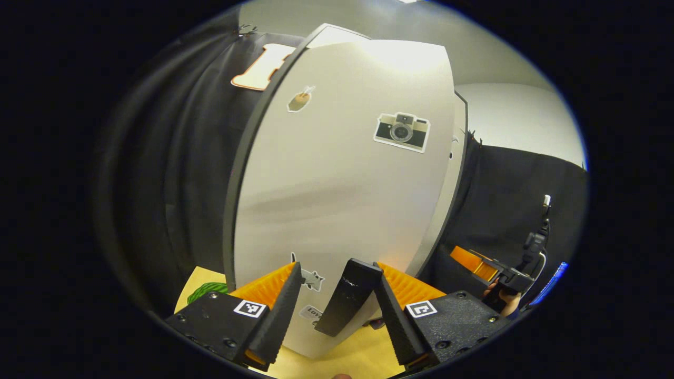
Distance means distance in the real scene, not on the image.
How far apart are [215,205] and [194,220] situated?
133 millimetres

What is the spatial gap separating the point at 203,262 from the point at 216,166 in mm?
489

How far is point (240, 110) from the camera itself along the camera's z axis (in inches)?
17.76

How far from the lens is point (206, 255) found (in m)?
0.505

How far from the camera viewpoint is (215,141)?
449 mm

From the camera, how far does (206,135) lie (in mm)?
428

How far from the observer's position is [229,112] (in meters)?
0.438

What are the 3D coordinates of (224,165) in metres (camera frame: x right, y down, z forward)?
(-0.392, -0.102, 0.483)

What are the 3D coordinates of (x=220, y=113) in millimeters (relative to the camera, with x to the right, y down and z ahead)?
(-412, -313, 426)

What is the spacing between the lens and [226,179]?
1.622 ft

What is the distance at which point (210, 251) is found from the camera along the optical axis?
0.510 metres

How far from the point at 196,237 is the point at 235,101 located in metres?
0.608

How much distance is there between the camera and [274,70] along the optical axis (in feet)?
1.484

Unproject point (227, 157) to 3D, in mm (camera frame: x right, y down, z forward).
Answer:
(-377, -133, 481)

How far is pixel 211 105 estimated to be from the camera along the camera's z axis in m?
0.402
